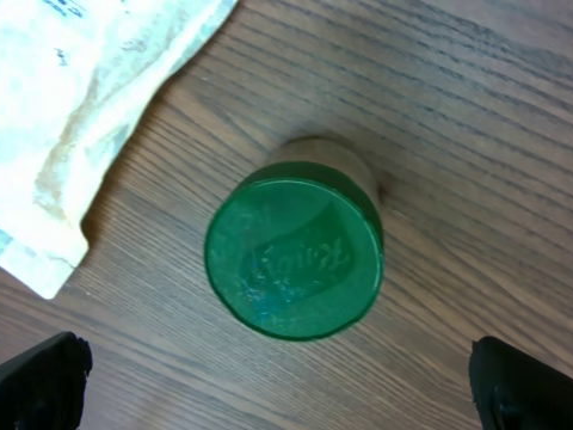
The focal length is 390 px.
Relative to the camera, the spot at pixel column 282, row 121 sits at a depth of 21 cm.
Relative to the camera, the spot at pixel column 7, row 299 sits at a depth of 29 cm.
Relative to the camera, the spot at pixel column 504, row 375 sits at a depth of 8 cm.
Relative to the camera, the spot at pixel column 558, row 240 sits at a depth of 20 cm.
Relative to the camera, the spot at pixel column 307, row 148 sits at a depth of 18 cm.
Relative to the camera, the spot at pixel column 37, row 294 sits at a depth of 28 cm.
